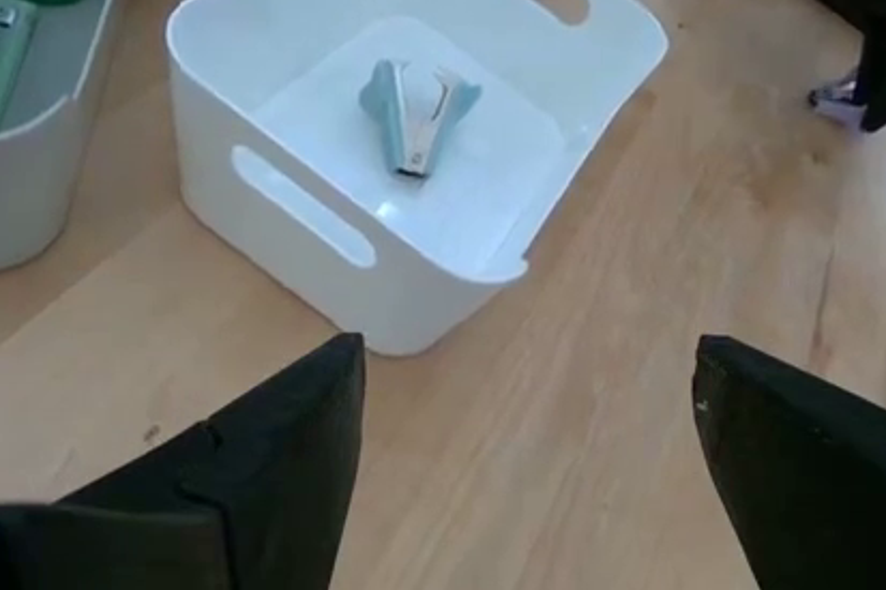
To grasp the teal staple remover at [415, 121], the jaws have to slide left.
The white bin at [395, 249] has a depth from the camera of 0.209 m.
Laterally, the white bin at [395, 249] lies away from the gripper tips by 0.030 m left.
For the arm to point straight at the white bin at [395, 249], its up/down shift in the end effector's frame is 0.020 m down.
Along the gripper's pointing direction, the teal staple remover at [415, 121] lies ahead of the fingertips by 0.215 m.
